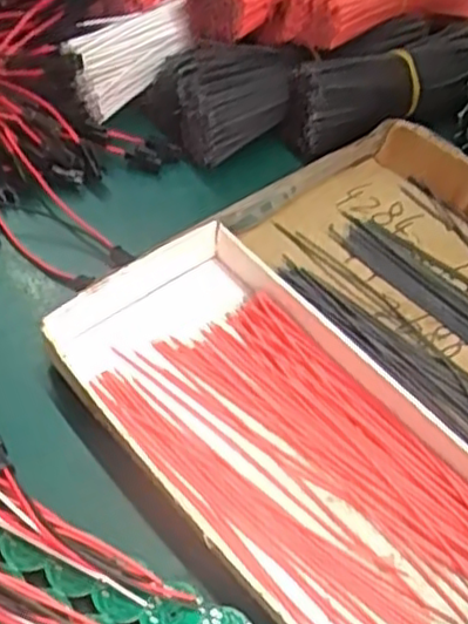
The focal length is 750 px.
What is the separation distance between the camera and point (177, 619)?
0.792ft

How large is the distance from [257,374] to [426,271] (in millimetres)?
95

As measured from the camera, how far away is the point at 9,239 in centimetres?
34.8

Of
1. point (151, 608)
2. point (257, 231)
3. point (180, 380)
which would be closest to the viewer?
point (151, 608)

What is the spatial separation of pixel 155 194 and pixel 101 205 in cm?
2.7

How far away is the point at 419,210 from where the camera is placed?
0.360 m

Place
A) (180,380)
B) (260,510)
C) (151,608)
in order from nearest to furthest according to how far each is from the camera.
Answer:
1. (151,608)
2. (260,510)
3. (180,380)

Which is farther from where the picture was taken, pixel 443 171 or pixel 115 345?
pixel 443 171

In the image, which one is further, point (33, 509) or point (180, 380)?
point (180, 380)

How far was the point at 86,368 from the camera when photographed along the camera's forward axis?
0.292 m

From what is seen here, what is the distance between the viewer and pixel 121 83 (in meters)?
0.379

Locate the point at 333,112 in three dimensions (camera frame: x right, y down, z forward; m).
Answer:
(0.048, -0.097, 0.374)

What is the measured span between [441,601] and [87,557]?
0.401 feet

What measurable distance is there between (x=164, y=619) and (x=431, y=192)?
234mm

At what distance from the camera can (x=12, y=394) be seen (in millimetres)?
291

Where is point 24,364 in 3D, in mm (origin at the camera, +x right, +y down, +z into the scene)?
(-84, 21, 300)

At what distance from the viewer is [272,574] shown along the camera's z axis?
0.255 metres

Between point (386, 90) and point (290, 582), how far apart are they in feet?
0.803

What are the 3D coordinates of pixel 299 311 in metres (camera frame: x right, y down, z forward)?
(0.028, 0.000, 0.319)

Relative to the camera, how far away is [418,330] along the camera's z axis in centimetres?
32.0

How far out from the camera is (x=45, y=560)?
24.9 cm

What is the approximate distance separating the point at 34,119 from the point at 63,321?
12.1cm

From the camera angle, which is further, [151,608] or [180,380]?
[180,380]
